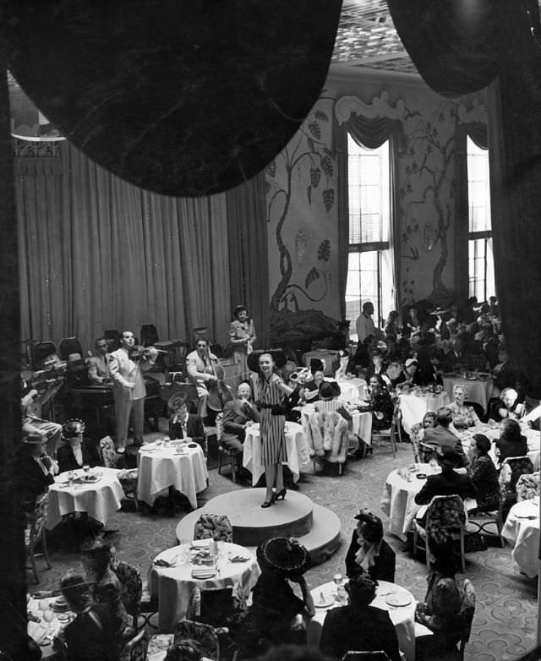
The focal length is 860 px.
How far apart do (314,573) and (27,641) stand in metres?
3.08

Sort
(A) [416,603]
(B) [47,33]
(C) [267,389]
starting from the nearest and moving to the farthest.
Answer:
1. (B) [47,33]
2. (A) [416,603]
3. (C) [267,389]

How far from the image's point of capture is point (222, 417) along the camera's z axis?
802 centimetres

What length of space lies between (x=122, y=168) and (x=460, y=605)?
138 inches

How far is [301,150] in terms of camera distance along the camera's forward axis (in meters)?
6.49

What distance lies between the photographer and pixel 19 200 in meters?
4.70

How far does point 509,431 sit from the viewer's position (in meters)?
7.79

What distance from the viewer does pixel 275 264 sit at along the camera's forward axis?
21.5ft

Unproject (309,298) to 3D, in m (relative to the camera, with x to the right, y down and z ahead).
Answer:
(0.31, -0.25, 6.85)

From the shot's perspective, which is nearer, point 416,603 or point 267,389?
point 416,603

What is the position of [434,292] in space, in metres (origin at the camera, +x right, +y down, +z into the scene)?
(1.43, -0.33, 7.52)

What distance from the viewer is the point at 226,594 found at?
19.0ft

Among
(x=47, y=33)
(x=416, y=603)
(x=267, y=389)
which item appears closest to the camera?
(x=47, y=33)

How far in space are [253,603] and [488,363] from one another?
114 inches

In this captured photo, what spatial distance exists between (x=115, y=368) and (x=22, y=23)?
199 cm

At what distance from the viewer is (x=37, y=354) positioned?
479cm

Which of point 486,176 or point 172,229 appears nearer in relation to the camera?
point 172,229

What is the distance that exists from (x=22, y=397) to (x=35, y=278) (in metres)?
0.68

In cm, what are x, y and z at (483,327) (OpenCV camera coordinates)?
(167, -2, 676)

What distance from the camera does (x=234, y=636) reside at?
17.4 feet

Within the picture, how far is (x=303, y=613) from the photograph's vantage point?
214 inches

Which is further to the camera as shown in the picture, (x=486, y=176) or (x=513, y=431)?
(x=513, y=431)

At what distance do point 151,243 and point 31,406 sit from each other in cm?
126
